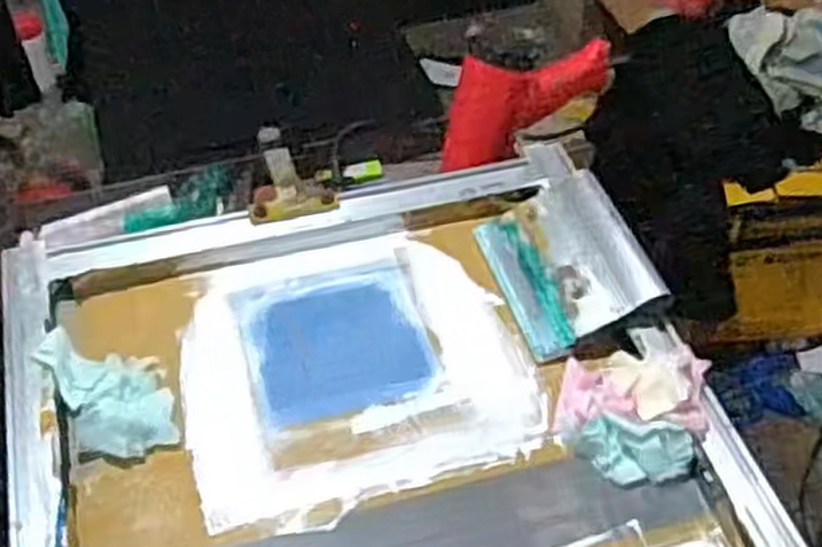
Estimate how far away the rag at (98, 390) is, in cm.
78.2
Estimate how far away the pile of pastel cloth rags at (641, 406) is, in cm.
75.4
